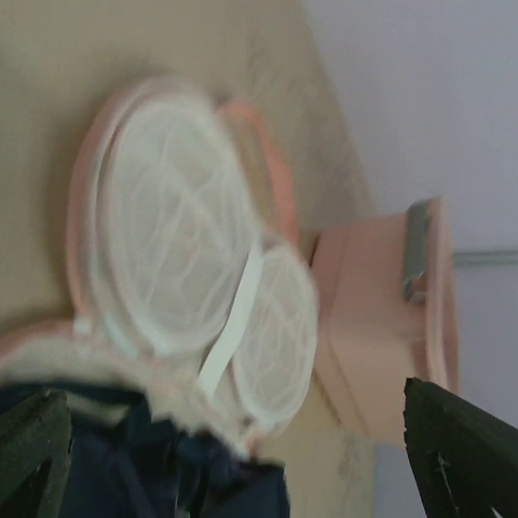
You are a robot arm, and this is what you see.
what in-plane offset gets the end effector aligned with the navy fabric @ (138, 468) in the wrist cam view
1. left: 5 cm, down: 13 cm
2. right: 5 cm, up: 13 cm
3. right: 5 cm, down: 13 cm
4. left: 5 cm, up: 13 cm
1.
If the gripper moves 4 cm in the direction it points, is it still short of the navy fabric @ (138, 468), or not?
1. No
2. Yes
2.
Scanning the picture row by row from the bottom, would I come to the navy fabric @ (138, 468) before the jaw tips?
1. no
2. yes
2.
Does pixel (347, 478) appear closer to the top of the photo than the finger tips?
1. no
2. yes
1.
